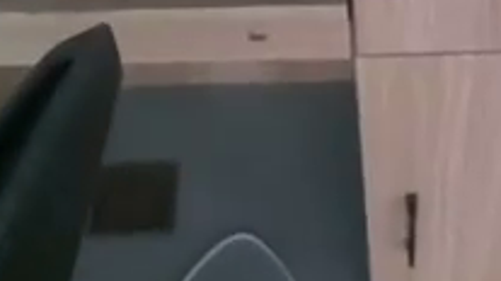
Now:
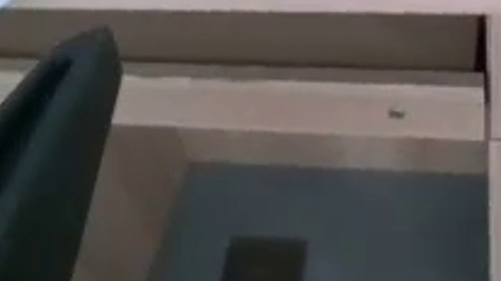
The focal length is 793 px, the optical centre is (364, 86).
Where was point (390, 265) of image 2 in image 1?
[265, 179]
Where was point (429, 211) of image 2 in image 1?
[301, 122]
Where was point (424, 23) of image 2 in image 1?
out of view
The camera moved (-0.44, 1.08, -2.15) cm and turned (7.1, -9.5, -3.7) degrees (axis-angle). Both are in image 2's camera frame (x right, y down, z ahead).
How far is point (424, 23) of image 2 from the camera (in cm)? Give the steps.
Same point in image 1: out of view, so can't triangulate
Depth by eye ≈ 46.0 cm
